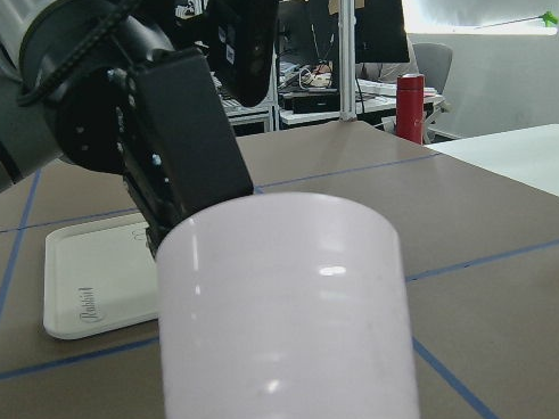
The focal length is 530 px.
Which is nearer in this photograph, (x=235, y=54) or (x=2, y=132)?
(x=235, y=54)

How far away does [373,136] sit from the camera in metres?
1.252

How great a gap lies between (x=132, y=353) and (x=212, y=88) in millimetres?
369

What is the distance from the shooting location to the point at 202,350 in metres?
0.154

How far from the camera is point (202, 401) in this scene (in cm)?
15.1

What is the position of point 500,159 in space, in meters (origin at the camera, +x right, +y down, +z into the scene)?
(0.557, -0.126, 1.353)

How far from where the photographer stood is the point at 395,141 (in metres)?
1.193

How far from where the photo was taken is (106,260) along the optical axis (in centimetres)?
71.0

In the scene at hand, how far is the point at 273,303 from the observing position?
0.497ft

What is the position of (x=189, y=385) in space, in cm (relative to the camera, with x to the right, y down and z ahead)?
(-2.6, 5.2, 15.5)

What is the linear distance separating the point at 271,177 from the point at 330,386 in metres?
0.875

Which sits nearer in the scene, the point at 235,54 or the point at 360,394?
the point at 360,394

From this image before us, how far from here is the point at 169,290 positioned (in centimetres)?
17.1

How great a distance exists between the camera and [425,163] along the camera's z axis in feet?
3.364

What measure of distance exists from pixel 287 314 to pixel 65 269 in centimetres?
61.4

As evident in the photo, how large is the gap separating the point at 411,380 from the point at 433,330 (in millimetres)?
378

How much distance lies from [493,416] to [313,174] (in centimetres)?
63.7

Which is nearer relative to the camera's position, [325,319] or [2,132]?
[325,319]

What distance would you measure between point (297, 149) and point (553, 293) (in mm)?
690

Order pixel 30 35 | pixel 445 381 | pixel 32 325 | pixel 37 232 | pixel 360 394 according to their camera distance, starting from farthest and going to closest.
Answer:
pixel 37 232 → pixel 32 325 → pixel 445 381 → pixel 30 35 → pixel 360 394

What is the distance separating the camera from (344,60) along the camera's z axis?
4.417 ft

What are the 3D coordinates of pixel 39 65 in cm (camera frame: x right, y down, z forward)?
(-12.9, -7.8, 27.6)

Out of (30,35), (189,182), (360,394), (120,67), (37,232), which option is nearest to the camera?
(360,394)
